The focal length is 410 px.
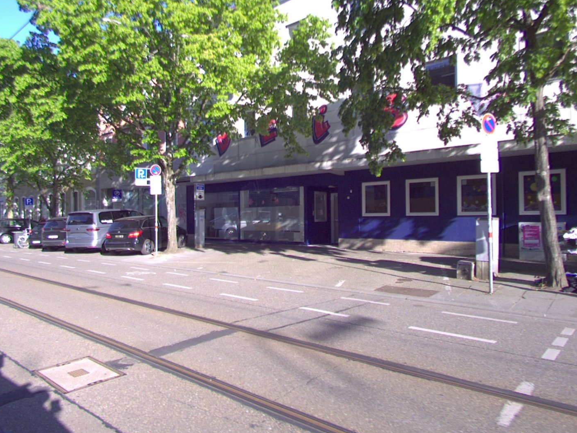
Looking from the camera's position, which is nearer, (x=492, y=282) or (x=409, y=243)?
(x=492, y=282)

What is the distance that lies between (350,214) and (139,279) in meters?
8.87

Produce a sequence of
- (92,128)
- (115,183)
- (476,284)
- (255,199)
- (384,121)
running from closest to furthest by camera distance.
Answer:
(476,284) < (384,121) < (92,128) < (255,199) < (115,183)

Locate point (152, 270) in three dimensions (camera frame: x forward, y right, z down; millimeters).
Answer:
(12953, -4345, 1680)

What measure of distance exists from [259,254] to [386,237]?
4945 millimetres

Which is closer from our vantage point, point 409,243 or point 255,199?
point 409,243

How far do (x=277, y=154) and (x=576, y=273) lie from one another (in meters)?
12.6

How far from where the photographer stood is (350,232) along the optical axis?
16544 millimetres

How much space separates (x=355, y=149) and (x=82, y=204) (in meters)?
24.6

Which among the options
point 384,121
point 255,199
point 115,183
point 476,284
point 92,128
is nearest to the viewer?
point 476,284

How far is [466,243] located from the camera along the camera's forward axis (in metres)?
13.8

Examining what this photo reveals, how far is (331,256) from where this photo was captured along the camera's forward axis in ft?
48.7

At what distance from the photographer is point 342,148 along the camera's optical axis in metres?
16.7

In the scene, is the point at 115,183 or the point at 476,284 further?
the point at 115,183

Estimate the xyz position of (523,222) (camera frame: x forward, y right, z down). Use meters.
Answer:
(12.66, 7.08, 0.17)

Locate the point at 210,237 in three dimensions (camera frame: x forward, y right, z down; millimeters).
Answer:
(23938, -4598, 1169)

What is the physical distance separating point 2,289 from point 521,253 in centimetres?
1406

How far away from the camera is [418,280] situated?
9.77 m

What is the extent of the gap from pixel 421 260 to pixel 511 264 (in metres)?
2.53

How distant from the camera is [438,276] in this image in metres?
10.0

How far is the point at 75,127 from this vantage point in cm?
1508

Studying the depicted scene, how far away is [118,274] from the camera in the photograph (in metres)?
11.7

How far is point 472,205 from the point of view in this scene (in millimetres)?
13796
